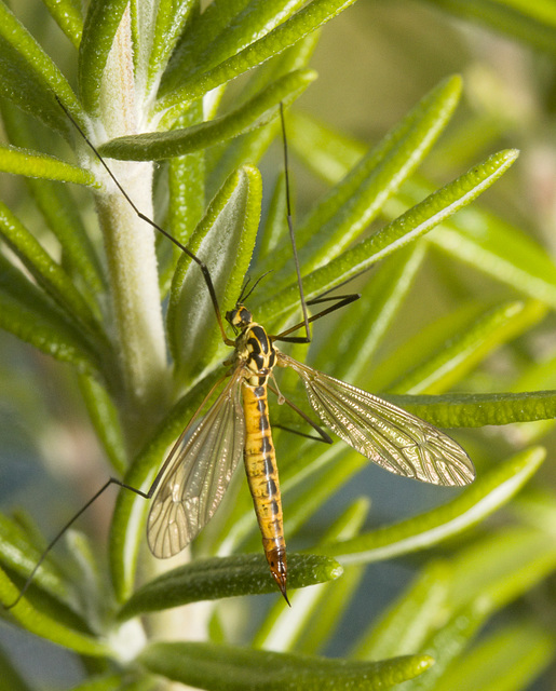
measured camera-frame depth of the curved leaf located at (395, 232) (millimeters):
71
